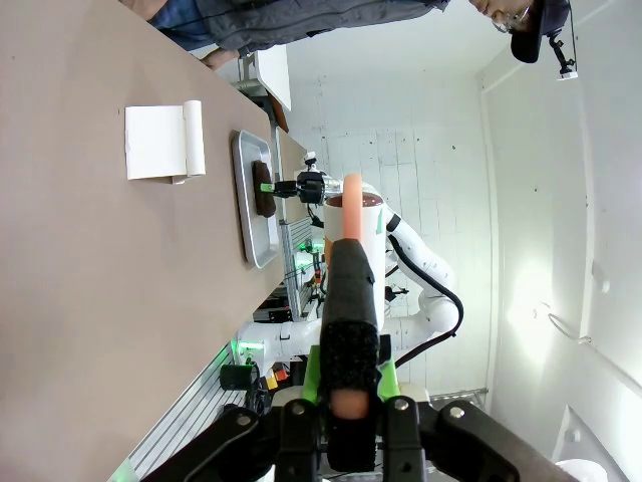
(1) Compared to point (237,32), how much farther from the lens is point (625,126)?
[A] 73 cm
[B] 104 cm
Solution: [A]
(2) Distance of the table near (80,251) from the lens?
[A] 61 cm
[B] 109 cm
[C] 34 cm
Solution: [C]
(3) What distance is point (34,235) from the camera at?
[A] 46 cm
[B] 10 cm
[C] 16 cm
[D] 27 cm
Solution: [D]
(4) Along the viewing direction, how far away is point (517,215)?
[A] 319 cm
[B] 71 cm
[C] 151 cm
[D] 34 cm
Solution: [A]
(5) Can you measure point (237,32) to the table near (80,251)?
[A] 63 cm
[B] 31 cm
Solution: [A]
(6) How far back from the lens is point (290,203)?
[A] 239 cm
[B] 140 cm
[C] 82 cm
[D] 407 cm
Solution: [A]
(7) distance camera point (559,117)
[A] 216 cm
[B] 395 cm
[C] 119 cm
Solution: [A]
